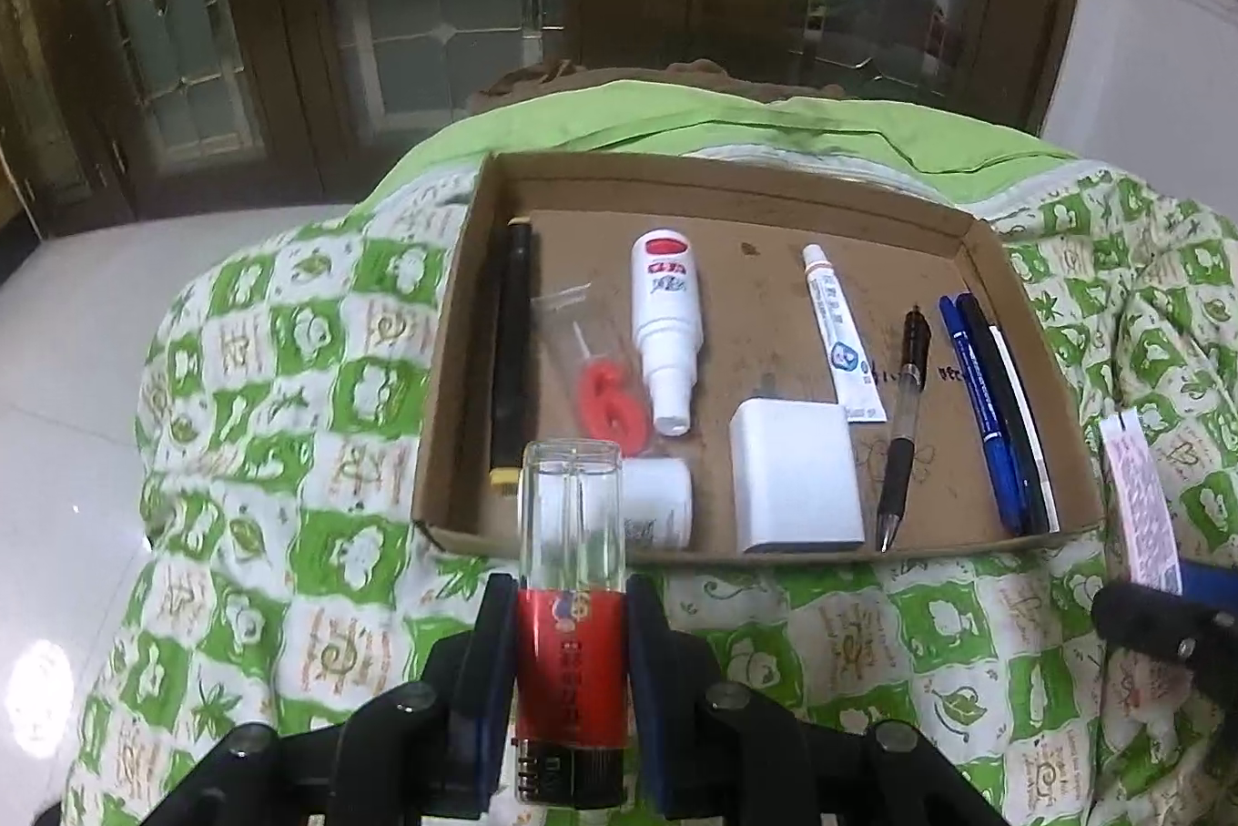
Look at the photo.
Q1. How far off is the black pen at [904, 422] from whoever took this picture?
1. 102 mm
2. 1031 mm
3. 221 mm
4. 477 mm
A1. 3

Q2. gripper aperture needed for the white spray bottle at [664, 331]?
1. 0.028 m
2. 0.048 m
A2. 1

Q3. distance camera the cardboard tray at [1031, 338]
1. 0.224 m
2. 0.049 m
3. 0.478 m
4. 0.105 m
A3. 1

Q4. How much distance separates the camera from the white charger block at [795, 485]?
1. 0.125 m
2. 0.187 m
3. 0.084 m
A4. 2

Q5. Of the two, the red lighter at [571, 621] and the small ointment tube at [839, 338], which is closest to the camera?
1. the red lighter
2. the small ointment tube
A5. 1

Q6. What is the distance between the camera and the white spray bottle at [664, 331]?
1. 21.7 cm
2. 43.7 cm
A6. 1

